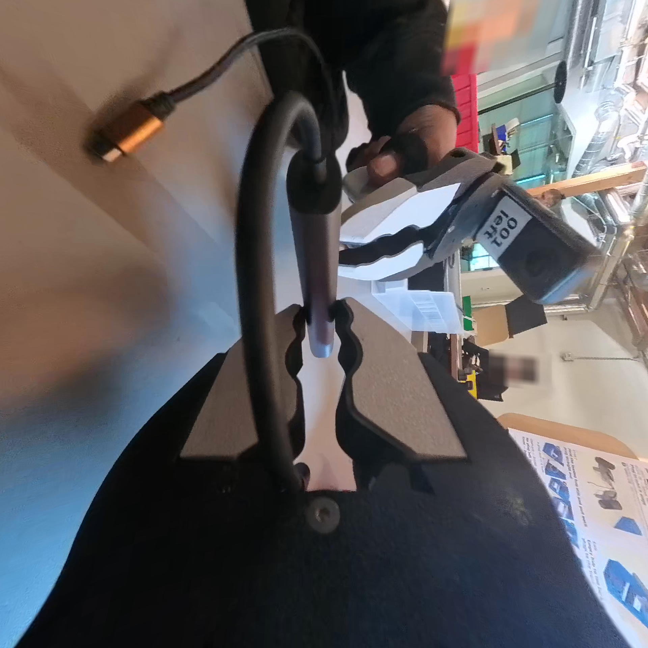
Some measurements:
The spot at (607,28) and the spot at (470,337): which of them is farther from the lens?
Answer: the spot at (607,28)
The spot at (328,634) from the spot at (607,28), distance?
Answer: around 6.8 m
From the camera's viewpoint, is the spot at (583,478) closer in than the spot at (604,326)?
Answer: yes
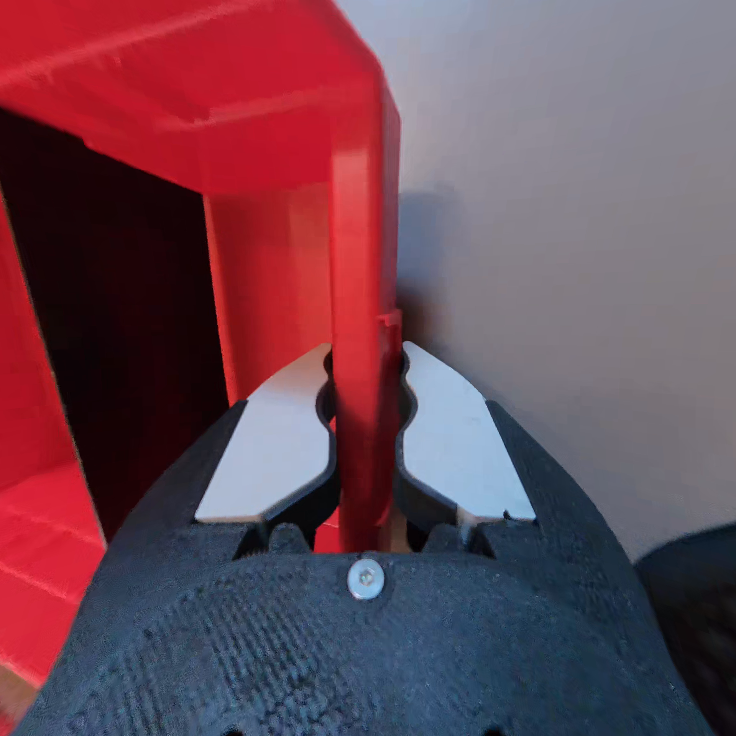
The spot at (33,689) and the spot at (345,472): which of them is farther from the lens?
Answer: the spot at (33,689)
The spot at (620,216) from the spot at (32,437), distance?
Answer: around 0.4 m
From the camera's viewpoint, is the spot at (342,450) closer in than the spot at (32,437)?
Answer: yes
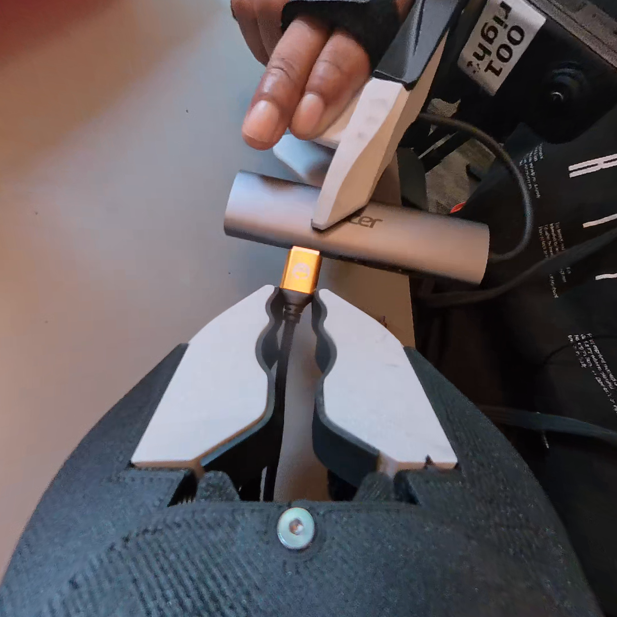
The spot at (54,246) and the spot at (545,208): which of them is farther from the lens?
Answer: the spot at (545,208)
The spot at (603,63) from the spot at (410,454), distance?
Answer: around 0.2 m
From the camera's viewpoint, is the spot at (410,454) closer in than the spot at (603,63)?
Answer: yes
